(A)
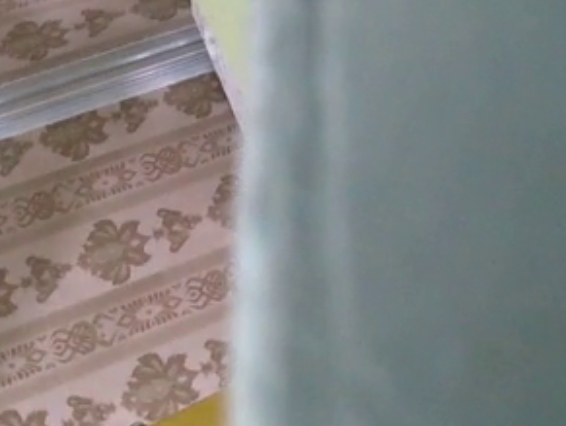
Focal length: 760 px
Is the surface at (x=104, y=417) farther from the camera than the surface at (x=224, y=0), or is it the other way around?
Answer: surface at (x=104, y=417)
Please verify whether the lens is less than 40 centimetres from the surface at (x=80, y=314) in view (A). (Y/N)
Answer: N
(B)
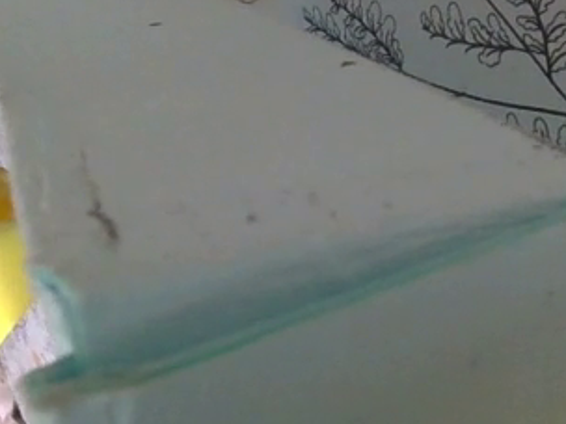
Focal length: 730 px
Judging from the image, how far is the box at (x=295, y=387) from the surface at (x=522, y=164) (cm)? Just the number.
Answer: 2.7
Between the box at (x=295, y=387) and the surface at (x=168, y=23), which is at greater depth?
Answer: surface at (x=168, y=23)
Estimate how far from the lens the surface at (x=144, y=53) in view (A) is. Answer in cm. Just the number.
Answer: 80.6
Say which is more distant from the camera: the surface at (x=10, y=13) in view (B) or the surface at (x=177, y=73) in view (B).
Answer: surface at (x=10, y=13) in view (B)
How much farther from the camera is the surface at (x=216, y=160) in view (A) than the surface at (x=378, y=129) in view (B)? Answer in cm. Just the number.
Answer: 73.8
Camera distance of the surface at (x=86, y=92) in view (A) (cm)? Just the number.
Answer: 80.1
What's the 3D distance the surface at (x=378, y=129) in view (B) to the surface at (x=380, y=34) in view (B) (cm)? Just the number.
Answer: 5.4
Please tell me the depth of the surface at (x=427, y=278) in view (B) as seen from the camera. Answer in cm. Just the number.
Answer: 5.4
